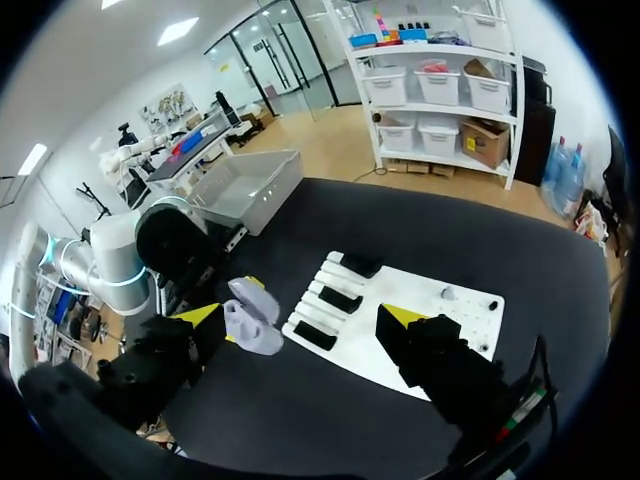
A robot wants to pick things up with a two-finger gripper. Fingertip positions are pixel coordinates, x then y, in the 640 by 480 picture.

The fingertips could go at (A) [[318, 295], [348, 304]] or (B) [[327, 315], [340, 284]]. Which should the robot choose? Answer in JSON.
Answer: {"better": "B", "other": "finger_hits_object"}

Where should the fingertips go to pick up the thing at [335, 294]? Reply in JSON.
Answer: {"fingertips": [[335, 316], [348, 290]]}

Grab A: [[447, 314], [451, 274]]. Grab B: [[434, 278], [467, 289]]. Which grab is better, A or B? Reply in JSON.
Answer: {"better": "A", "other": "slips"}

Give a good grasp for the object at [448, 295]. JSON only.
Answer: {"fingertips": [[437, 287], [458, 300]]}

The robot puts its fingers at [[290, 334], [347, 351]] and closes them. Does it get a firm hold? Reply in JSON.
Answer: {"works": true}

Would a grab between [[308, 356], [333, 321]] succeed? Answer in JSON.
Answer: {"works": true}

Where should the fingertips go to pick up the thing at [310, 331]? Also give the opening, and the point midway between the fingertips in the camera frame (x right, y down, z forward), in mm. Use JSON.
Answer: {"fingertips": [[310, 351], [326, 325]], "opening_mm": 42, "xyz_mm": [15, 141, 258]}

